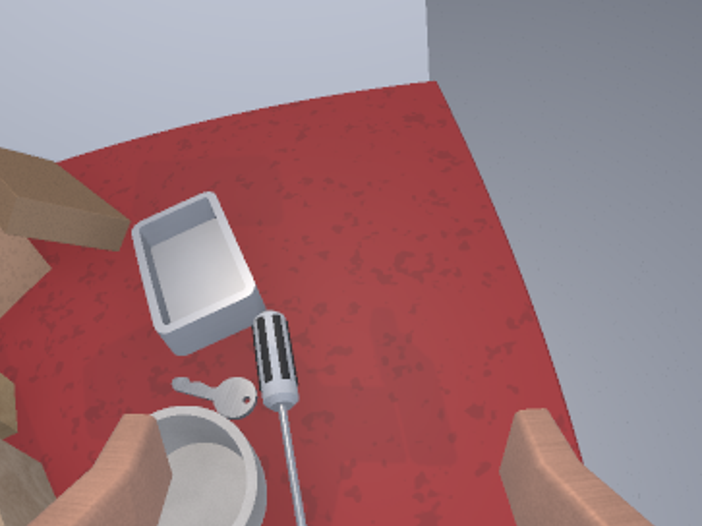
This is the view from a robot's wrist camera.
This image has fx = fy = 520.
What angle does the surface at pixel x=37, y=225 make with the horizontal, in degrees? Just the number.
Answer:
90
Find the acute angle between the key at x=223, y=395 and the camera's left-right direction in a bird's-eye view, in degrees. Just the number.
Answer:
24
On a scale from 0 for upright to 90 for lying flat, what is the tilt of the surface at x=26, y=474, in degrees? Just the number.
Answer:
0
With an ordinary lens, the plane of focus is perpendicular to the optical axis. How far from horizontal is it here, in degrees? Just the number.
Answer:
40
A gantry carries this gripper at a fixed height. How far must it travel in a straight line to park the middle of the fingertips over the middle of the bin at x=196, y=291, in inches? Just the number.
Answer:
7
